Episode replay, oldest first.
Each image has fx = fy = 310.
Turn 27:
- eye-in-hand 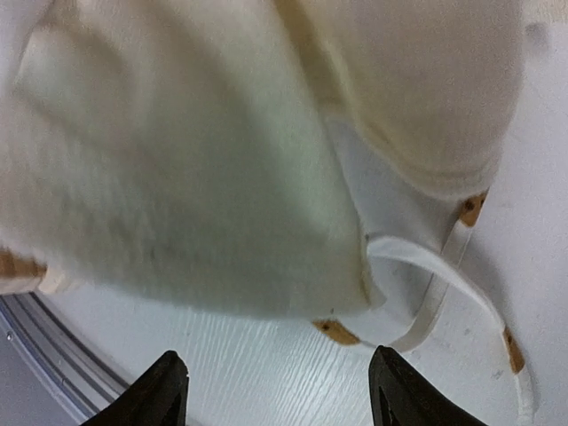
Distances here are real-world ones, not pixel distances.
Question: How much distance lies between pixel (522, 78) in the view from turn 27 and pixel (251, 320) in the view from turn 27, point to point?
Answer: Pixel (251, 320) in the view from turn 27 lies at a distance from pixel (522, 78) in the view from turn 27 of about 21.4 centimetres.

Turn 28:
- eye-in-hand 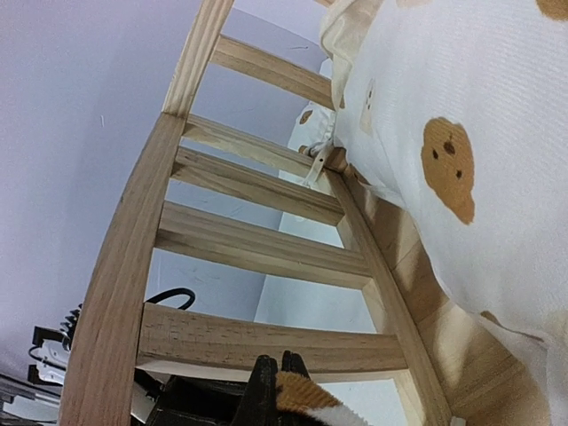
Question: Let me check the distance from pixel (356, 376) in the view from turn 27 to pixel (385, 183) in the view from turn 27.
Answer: The distance from pixel (356, 376) in the view from turn 27 to pixel (385, 183) in the view from turn 27 is 10.7 centimetres.

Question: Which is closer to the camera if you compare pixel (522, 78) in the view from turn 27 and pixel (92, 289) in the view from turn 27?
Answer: Comparing how far pixel (522, 78) in the view from turn 27 and pixel (92, 289) in the view from turn 27 are from the camera, the nearer is pixel (522, 78) in the view from turn 27.

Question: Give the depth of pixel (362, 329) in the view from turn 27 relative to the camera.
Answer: The picture puts pixel (362, 329) in the view from turn 27 at a depth of 15.0 centimetres.

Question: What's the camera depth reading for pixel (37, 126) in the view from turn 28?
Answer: Looking through the camera, pixel (37, 126) in the view from turn 28 is about 50.3 centimetres away.

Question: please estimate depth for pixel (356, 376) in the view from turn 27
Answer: The distance between the lens and pixel (356, 376) in the view from turn 27 is 14.9 centimetres.

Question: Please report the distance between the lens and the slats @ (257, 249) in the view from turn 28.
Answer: The slats @ (257, 249) in the view from turn 28 has a depth from the camera of 17.1 centimetres.

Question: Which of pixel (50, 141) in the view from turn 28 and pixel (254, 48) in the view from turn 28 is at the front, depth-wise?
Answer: Of the two, pixel (50, 141) in the view from turn 28 and pixel (254, 48) in the view from turn 28, the one nearest the camera is pixel (254, 48) in the view from turn 28.

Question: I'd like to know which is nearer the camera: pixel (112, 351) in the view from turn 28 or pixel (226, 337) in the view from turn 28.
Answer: Between pixel (112, 351) in the view from turn 28 and pixel (226, 337) in the view from turn 28, the lens is nearest to pixel (112, 351) in the view from turn 28.

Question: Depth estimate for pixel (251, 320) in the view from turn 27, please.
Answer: The range from the camera to pixel (251, 320) in the view from turn 27 is 17.0 centimetres.

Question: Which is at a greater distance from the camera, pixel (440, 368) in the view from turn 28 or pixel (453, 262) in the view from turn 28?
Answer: Between pixel (440, 368) in the view from turn 28 and pixel (453, 262) in the view from turn 28, the greater distance from the camera belongs to pixel (440, 368) in the view from turn 28.

